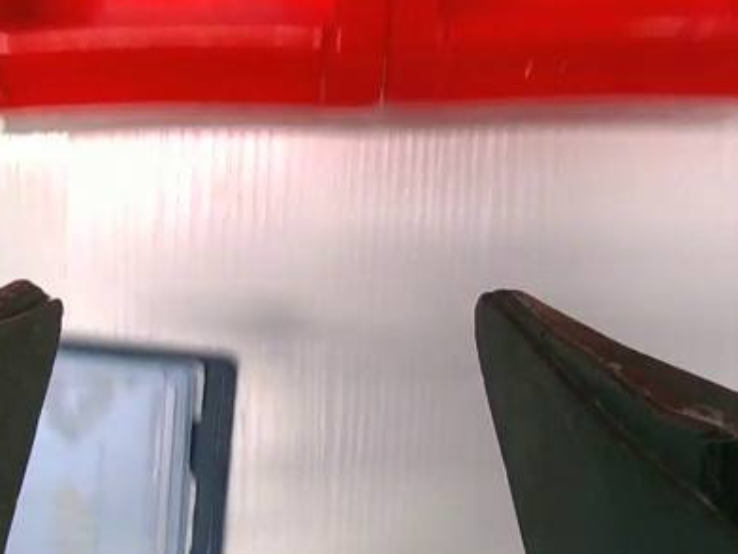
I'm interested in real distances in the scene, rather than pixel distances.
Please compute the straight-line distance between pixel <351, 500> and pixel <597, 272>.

Roughly 4.1 inches

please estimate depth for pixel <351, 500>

Roughly 9.5 inches

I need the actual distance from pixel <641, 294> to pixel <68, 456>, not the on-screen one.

Roughly 7.3 inches

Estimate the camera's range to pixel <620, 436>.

Roughly 3.8 inches

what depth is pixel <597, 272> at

Roughly 9.5 inches

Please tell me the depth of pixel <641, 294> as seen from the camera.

Roughly 9.6 inches

